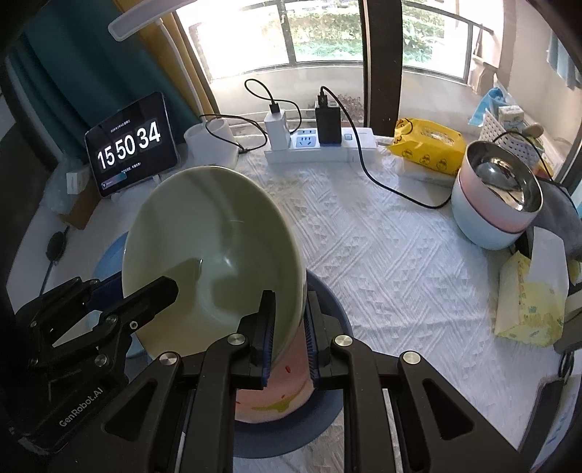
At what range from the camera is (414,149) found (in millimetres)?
258

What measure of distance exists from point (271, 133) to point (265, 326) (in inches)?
12.11

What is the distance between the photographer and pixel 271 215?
108 mm

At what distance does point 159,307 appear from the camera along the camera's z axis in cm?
11.4

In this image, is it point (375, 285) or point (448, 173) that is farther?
point (448, 173)

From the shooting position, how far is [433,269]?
0.219m

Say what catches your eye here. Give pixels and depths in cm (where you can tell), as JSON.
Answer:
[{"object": "pale green bowl", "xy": [207, 236], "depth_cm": 15.0}, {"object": "yellow wipes pack", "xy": [429, 146], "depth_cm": 24.8}, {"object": "dark blue plate", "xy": [327, 410], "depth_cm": 11.7}, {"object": "tissue pack", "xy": [531, 298]}, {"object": "pink bowl", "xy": [276, 396], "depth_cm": 15.9}, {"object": "clock", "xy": [131, 146], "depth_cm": 36.3}]

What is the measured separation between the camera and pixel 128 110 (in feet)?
1.069

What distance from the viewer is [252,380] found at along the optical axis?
63mm

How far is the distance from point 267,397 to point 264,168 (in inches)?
12.93

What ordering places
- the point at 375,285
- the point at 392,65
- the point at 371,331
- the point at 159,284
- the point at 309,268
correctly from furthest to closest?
the point at 392,65 > the point at 309,268 > the point at 375,285 > the point at 371,331 > the point at 159,284

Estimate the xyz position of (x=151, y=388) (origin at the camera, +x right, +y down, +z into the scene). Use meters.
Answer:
(-0.045, 0.049, 0.051)

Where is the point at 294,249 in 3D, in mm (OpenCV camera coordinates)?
(3, 5, 93)

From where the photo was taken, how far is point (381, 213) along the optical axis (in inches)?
10.86

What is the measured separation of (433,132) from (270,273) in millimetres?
313

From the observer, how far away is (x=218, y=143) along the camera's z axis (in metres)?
0.361

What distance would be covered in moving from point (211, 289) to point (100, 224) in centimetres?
43.0

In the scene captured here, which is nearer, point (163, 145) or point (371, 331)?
point (371, 331)
